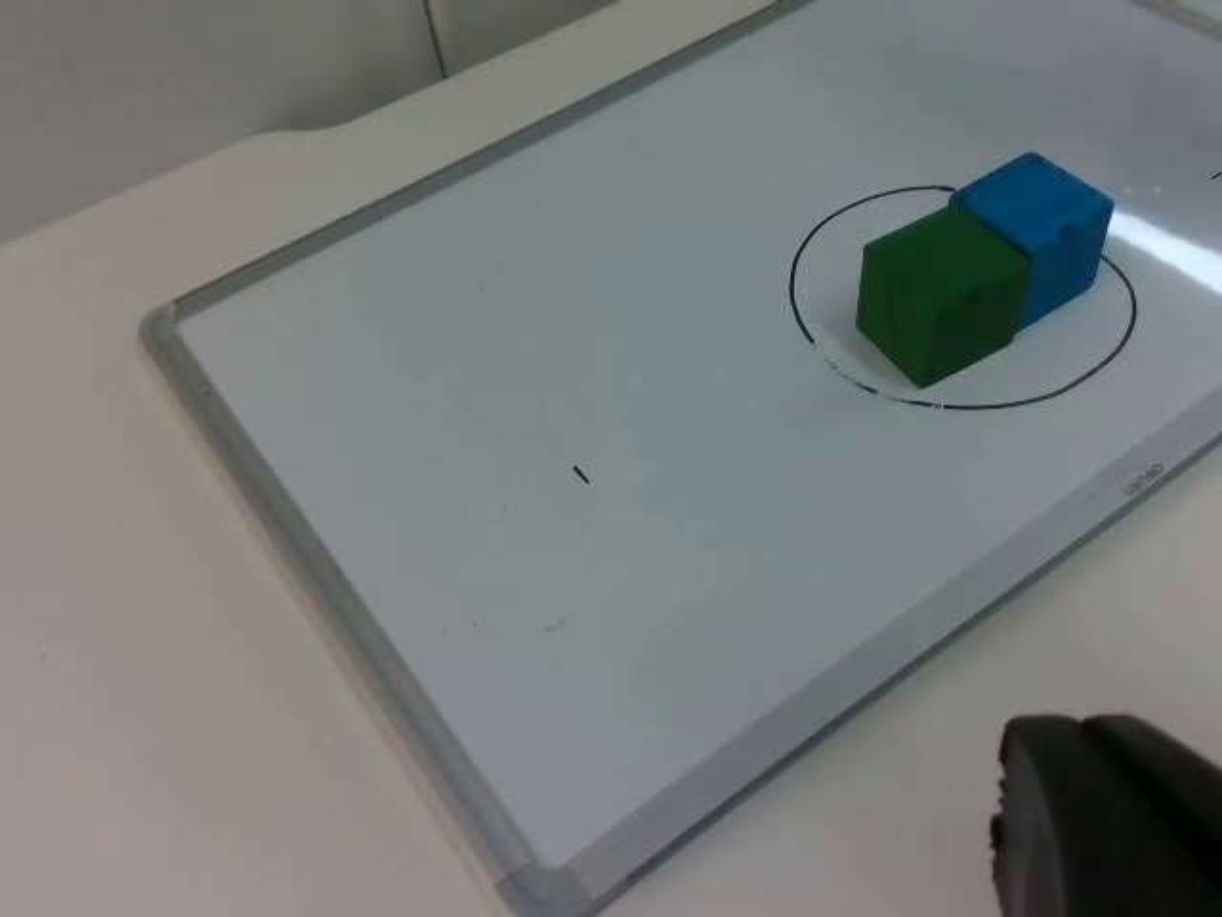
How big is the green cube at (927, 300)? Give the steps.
True size ~ 7.3 cm
Edge pixels: (864, 332), (1020, 254)
Size in pixels = sqrt((1020 - 864)**2 + (332 - 254)**2) = 174 px
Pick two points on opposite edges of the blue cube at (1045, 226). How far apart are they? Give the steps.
True size ~ 6.8 cm
Edge pixels: (1009, 162), (1082, 292)
Size in pixels = sqrt((1082 - 1009)**2 + (292 - 162)**2) = 149 px
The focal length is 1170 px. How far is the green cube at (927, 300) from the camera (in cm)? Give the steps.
Distance = focal length * true size / size in pixels = 1170 * 7.3 / 174 = 49.1 cm
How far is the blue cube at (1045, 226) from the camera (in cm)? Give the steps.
Distance = focal length * true size / size in pixels = 1170 * 6.8 / 149 = 53.4 cm
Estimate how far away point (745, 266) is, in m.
0.58
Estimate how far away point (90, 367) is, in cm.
59.2
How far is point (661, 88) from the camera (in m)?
0.69
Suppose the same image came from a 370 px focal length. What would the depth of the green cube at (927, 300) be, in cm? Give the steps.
Distance = focal length * true size / size in pixels = 370 * 7.3 / 174 = 15.5 cm
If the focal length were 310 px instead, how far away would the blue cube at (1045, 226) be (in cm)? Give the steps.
Distance = focal length * true size / size in pixels = 310 * 6.8 / 149 = 14.1 cm
